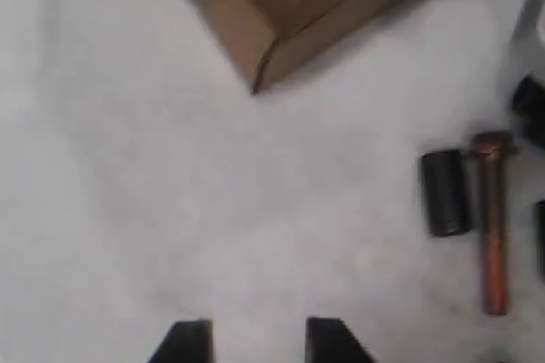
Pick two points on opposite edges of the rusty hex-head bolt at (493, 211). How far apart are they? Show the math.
Physical span ≈ 7.6 cm
Opposite edges: (493, 132), (493, 314)
Apparent span = 314 - 132 = 182 px
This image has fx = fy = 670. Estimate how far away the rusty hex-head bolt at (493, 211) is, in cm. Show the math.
Depth = focal length · physical span / apparent span = 670 · 7.6 / 182 = 28.0 cm
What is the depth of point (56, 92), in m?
0.28
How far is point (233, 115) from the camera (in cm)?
28.7
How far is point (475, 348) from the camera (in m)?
0.28
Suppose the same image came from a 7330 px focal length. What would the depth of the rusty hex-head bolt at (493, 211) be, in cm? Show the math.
Depth = focal length · physical span / apparent span = 7330 · 7.6 / 182 = 306.1 cm
